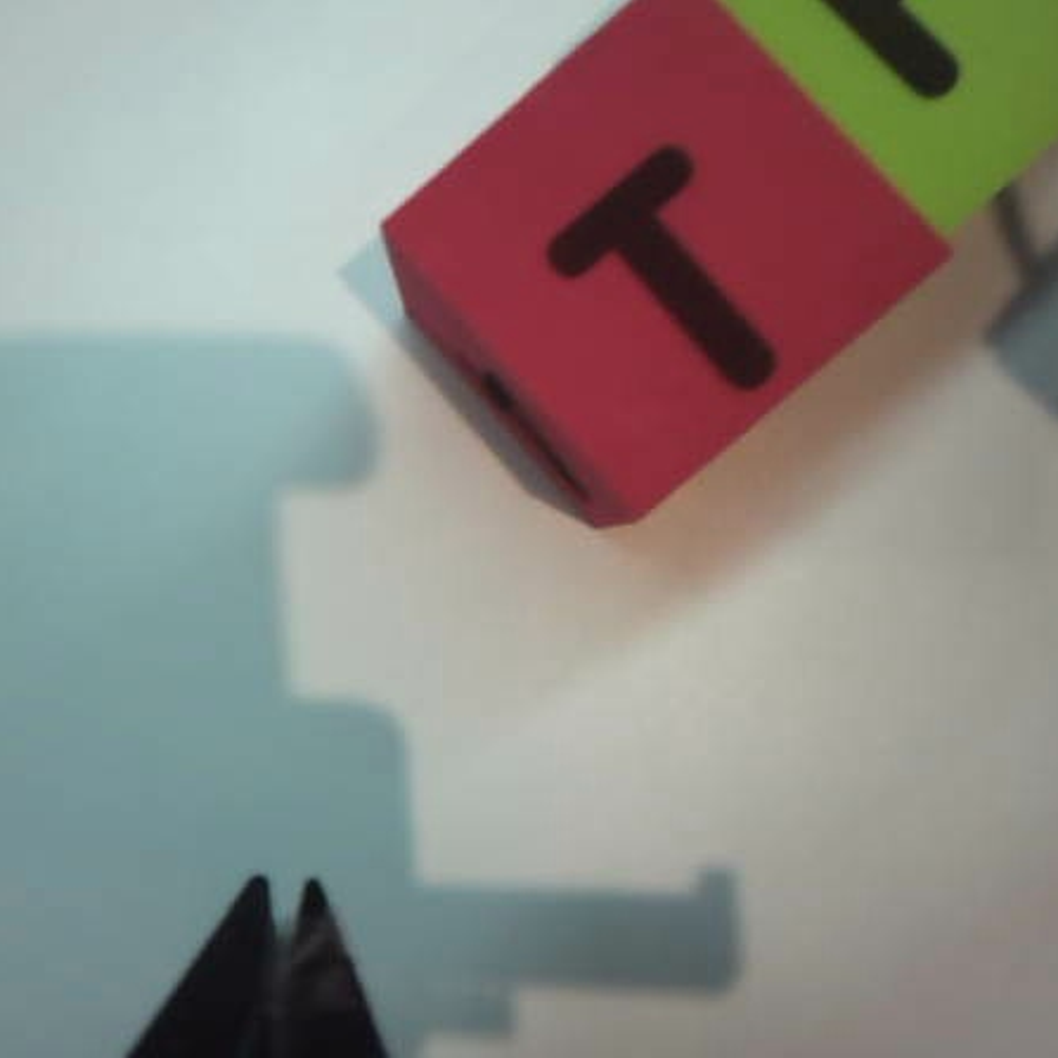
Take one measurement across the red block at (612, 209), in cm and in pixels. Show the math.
True size ≈ 4.8 cm
Edges: (517, 105), (781, 396)
Apparent size = √((781 − 517)² + (396 − 105)²) = 393 px
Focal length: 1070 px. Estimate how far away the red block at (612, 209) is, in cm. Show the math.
Distance from the camera = focal length × true size / apparent size = 1070 × 4.8 / 393 = 13.1 cm
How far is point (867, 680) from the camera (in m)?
0.176
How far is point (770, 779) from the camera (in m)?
0.176
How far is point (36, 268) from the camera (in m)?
0.191
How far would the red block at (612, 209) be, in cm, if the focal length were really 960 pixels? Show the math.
Distance from the camera = focal length × true size / apparent size = 960 × 4.8 / 393 = 11.7 cm
